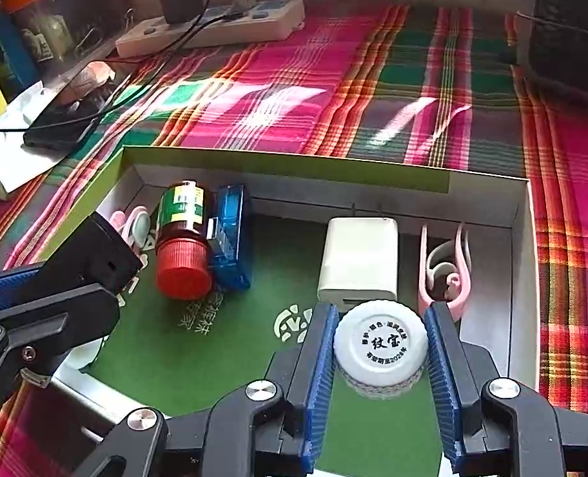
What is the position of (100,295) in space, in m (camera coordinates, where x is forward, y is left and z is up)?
(0.122, 0.066, -0.020)

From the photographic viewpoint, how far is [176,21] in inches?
16.97

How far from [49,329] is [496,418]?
0.402 ft

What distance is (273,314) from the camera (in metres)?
0.181

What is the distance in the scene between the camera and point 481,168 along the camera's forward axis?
0.214 meters

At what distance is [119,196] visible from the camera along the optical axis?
0.799 feet

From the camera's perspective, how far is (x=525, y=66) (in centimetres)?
24.9

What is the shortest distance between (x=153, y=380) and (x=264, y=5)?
0.409 meters

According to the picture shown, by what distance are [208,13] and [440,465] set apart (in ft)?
1.639

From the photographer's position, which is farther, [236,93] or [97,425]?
[236,93]

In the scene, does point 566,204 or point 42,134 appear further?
point 42,134

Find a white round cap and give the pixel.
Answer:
[379,347]

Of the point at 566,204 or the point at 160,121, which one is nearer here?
the point at 566,204

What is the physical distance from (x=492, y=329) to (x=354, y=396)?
0.065 meters

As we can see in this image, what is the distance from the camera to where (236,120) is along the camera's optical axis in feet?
0.960

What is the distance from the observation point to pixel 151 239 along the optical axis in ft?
0.749

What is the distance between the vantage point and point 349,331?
0.360 feet

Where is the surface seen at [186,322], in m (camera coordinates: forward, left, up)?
(0.187, 0.054, -0.041)
